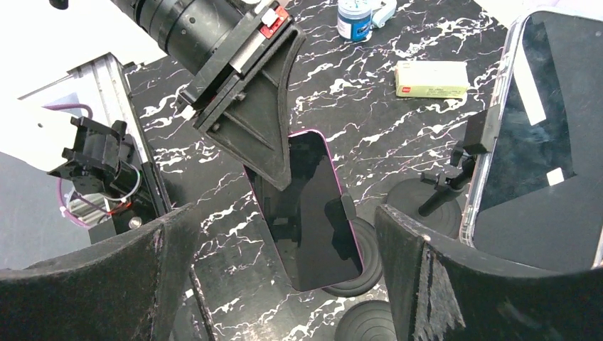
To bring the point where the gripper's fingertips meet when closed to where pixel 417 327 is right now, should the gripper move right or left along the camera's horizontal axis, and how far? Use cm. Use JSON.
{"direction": "right", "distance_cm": 4.4}

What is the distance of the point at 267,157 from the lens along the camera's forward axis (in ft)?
0.790

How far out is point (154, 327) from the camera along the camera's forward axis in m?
0.102

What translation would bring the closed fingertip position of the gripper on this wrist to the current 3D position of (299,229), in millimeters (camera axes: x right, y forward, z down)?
(6, 119, 31)

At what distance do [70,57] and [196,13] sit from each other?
596 mm

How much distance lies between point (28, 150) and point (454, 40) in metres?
0.693

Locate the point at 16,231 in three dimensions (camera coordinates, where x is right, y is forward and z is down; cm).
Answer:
(-47.5, 50.8, 9.6)

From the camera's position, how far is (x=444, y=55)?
57.5 centimetres

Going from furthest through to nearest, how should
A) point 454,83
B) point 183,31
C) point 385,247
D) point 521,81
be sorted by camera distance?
point 454,83 → point 183,31 → point 521,81 → point 385,247

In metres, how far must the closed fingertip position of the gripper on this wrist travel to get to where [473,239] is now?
0.112

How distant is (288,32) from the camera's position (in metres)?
0.194

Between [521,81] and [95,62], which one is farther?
[95,62]

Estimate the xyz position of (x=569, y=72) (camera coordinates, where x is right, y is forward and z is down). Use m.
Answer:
(0.153, 0.174, -0.058)

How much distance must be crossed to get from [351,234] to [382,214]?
0.464 ft

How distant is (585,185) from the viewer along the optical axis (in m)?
0.173

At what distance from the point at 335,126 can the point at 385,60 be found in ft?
0.565

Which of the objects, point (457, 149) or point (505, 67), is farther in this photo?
point (457, 149)

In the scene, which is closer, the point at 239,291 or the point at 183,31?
the point at 183,31

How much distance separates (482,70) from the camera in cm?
55.4

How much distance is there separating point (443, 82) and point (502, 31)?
209 mm

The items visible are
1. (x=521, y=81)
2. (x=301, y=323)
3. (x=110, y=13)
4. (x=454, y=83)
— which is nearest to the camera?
(x=521, y=81)

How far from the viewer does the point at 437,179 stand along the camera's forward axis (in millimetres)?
322

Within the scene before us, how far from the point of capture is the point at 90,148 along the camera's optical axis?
0.400 meters

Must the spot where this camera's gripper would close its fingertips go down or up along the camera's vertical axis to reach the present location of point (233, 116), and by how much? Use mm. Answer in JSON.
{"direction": "up", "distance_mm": 58}

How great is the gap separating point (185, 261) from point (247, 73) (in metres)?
0.127

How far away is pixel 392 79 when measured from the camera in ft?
1.849

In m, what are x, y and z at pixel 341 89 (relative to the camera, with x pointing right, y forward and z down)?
(0.072, 0.563, -0.153)
